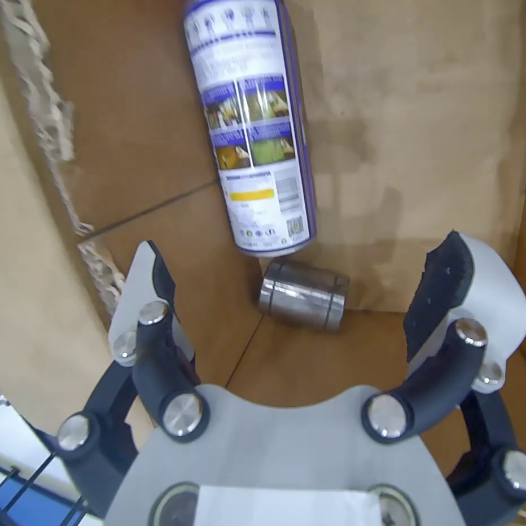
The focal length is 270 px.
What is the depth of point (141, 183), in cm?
13.4
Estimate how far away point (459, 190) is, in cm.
19.9
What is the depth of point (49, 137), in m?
0.095
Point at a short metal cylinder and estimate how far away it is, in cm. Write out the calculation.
Position in the image: (304, 302)
Opposite edges: (262, 282), (345, 305)
Size in the image = √((345 - 262)² + (305 - 282)²) = 86 px
Real size ≈ 7.0 cm
Distance = focal length · real size / size in the image = 270 · 7.0 / 86 = 22.0 cm
